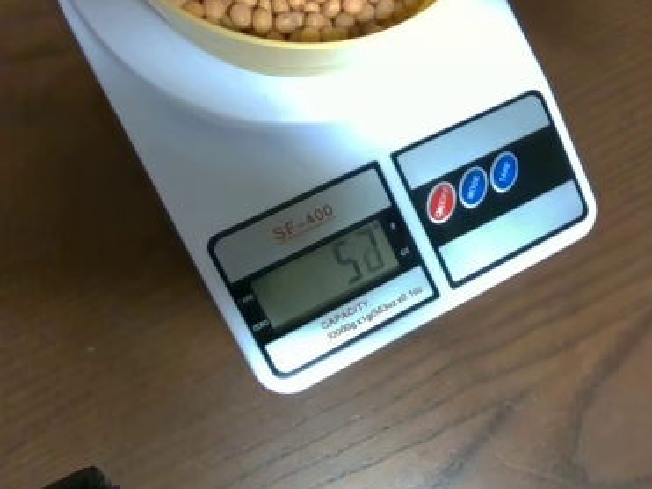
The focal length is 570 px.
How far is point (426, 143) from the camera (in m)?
0.212
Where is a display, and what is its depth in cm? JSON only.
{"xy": [317, 280], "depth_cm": 20.4}
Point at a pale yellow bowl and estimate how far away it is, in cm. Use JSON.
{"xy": [262, 55], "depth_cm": 15.6}
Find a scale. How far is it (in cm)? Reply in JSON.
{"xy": [371, 187], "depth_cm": 20.7}
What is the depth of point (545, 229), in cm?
22.7
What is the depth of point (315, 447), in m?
0.218
